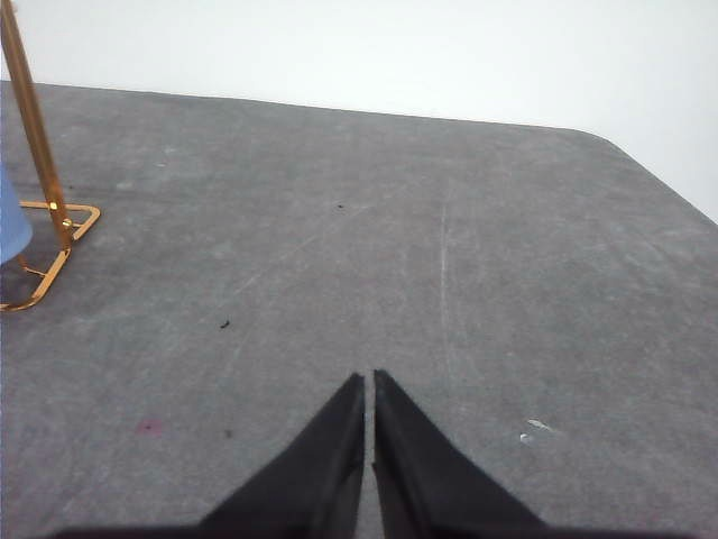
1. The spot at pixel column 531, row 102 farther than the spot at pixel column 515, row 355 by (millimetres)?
376 mm
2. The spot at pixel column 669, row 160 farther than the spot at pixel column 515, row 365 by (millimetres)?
433 mm
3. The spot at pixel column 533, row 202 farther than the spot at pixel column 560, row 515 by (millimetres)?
275 mm
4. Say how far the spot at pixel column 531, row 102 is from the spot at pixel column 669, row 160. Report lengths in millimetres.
229 mm
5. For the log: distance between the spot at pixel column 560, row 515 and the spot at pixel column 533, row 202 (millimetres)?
335 mm
